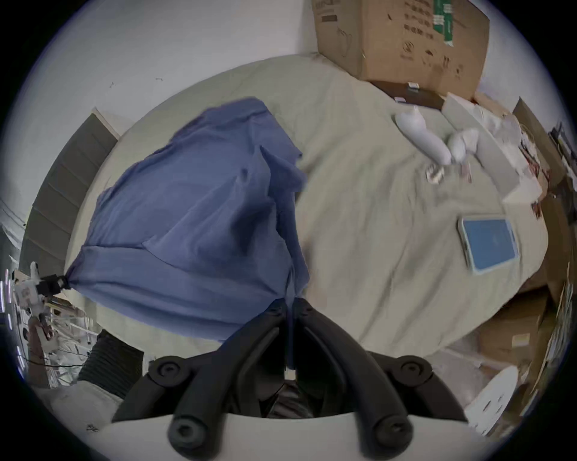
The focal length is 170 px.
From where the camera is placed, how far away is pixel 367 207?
17.5 centimetres

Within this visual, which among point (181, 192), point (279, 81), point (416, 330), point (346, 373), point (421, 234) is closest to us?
point (346, 373)

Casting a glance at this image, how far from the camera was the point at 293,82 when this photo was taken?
34.7 centimetres

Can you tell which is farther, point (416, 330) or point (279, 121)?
point (279, 121)

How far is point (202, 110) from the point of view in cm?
36.5

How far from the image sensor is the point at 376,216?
0.17 m

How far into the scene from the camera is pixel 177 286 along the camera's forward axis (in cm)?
16.6

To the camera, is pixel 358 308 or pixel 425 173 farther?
pixel 425 173

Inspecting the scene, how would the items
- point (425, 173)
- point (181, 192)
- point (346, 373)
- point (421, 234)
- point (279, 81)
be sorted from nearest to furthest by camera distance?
point (346, 373), point (421, 234), point (425, 173), point (181, 192), point (279, 81)

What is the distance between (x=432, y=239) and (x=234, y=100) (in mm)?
512

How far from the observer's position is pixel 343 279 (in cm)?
15.0

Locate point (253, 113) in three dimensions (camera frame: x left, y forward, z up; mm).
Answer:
(65, 266, 218)

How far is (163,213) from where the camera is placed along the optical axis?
0.699ft

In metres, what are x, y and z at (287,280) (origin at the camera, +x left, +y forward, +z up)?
(0.001, 0.154, -0.046)

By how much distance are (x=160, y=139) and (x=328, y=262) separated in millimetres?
545

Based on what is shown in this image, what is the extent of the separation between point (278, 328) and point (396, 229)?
15.5 centimetres

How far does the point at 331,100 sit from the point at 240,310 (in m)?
0.39

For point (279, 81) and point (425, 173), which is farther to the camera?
point (279, 81)

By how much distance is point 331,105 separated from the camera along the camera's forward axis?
26.8 cm

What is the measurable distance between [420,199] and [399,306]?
130mm

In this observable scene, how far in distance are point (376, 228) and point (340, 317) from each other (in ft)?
0.32

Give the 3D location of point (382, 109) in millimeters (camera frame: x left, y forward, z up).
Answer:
(-185, 249, 240)

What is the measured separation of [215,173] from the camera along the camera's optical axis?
0.23 metres
